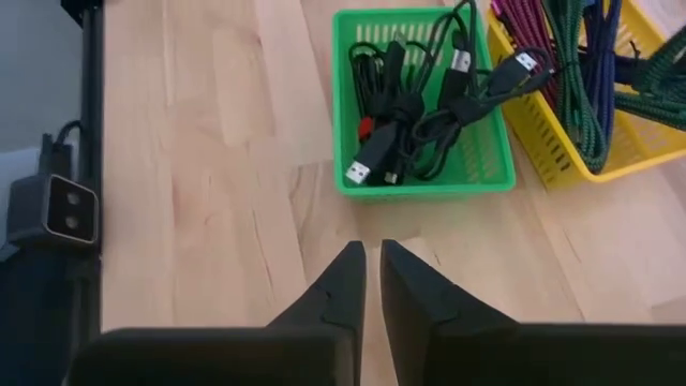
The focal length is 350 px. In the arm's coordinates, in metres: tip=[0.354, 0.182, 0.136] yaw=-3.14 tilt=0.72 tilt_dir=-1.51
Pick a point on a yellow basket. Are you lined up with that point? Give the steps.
Yellow basket: pixel (649, 144)
Where the gripper would land if it went straight down: (365, 295)
Offset right in the picture ≈ 0.213 m
Offset up in the picture ≈ 0.108 m
Picture right, in the arm's axes = (cos(yaw), sin(yaw)) = (cos(-3.14), sin(-3.14)) = (-1.000, -0.002)
Picture up, in the arm's axes = (-sin(yaw), cos(yaw)) = (0.002, -1.000)
Move = offset right · picture right + offset up · picture up = 0.213 · (-1.000, -0.002) + 0.108 · (0.002, -1.000) = (-0.213, -0.108) m
Target = tip + move = (0.354, 0.182) + (-0.213, -0.108) = (0.141, 0.074) m
Length of the move = √((-0.213)² + (-0.108)²) = 0.239 m
Lined up (within 0.02 m)? 0.239 ≥ 0.02, so no
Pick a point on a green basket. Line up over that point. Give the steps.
Green basket: pixel (479, 167)
Where the gripper would land if it went straight down: (365, 295)
Offset right in the picture ≈ 0.083 m
Offset up in the picture ≈ 0.087 m
Picture right, in the arm's axes = (cos(yaw), sin(yaw)) = (cos(-3.14), sin(-3.14)) = (-1.000, -0.002)
Picture up, in the arm's axes = (-sin(yaw), cos(yaw)) = (0.002, -1.000)
Move = offset right · picture right + offset up · picture up = 0.083 · (-1.000, -0.002) + 0.087 · (0.002, -1.000) = (-0.083, -0.087) m
Target = tip + move = (0.354, 0.182) + (-0.083, -0.087) = (0.271, 0.095) m
Length of the move = √((-0.083)² + (-0.087)²) = 0.120 m
Lined up already (within 0.02 m)? 0.120 ≥ 0.02, so no
